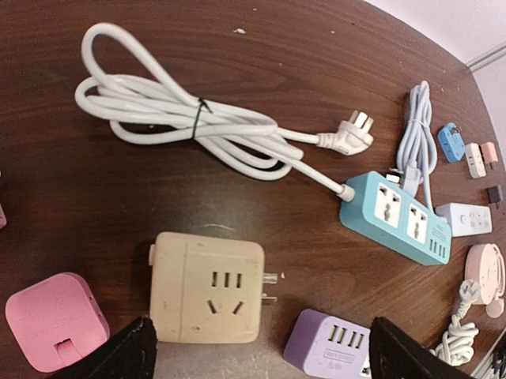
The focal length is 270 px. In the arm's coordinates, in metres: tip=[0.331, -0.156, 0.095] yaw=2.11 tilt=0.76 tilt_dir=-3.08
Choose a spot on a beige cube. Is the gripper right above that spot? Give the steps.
Beige cube: pixel (207, 288)
Where the gripper would land: (234, 316)
Error right in the picture ≈ -0.014 m
Error up in the picture ≈ 0.015 m
Picture right, in the arm's axes = (cos(yaw), sin(yaw)) = (cos(2.11), sin(2.11)) = (-0.513, 0.858)
Picture up, in the arm's axes = (-sin(yaw), cos(yaw)) = (-0.858, -0.513)
Move = error right × picture right + error up × picture up = -0.014 × (-0.513, 0.858) + 0.015 × (-0.858, -0.513) = (-0.006, -0.020) m
New position = tip + move = (0.331, -0.156) + (-0.006, -0.020) = (0.325, -0.176) m
Distance to move = √((-0.006)² + (-0.020)²) = 0.021 m
Lined up (within 0.02 m)? 0.021 ≥ 0.02, so no
